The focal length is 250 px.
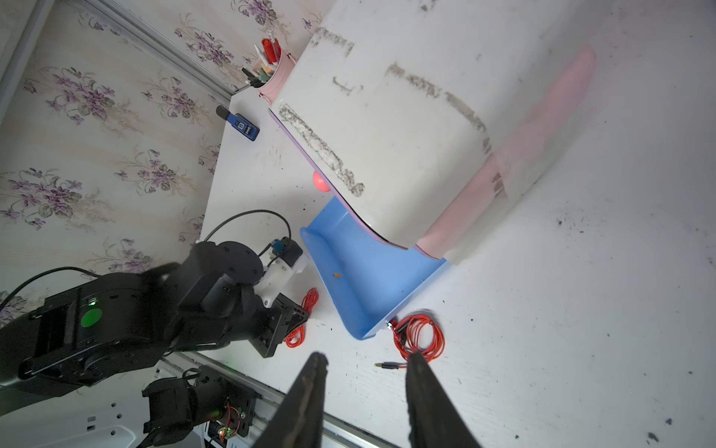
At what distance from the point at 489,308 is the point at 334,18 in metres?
0.331

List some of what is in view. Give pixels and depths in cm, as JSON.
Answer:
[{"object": "open blue drawer", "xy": [360, 279], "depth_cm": 40.8}]

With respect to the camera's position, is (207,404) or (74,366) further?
(207,404)

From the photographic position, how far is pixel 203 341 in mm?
269

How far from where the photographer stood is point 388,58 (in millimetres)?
174

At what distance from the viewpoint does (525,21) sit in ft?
0.426

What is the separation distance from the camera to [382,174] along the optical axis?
158 millimetres

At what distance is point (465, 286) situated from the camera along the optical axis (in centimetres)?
32.7

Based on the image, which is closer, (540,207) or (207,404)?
(540,207)

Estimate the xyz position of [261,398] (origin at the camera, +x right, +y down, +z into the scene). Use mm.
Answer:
(-183, 304, 464)

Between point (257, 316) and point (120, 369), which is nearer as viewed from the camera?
point (120, 369)

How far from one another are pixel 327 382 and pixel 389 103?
0.395 metres

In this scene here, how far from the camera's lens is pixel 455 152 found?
0.448 feet

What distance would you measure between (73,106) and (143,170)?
0.167 meters

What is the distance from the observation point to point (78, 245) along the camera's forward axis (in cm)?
56.5

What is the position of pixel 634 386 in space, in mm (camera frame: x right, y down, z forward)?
(256, 142, 233)

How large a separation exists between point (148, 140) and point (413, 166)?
32.30 inches

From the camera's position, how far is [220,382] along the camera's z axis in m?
0.500
